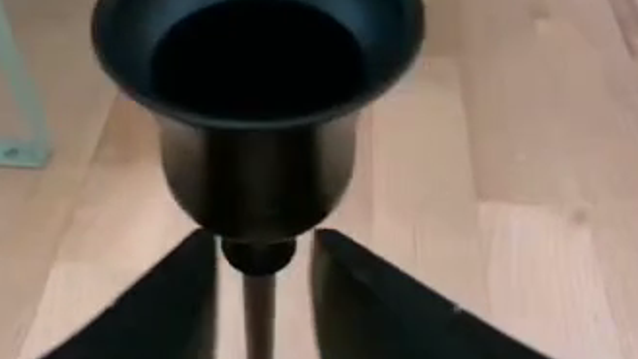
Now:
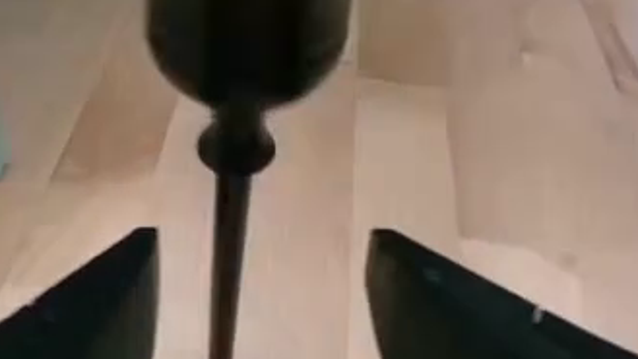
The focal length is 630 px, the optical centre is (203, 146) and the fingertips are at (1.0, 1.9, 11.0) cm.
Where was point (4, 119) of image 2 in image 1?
[46, 109]
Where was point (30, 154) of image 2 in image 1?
[70, 140]
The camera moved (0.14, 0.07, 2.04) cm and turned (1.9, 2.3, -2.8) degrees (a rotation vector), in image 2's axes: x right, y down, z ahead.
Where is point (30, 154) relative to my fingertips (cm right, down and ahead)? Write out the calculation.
In image 1: (70, 140)
Lens distortion: small, but the parallax is too slight for a reliable depth
Depth ≈ 30.5 cm
Right of the camera = (x - centre x) · depth / focal length = (30 - 203) · 30.5 / 630 = -8.4 cm
Down from the camera = (y - centre y) · depth / focal length = (154 - 146) · 30.5 / 630 = 0.4 cm
Offset = (right, down, depth) - fingertips = (-8.4, 0.4, 30.5) - (1.0, 1.9, 11.0) = (-9.4, -1.5, 19.5) cm
Would the fingertips close on that exact spot? no
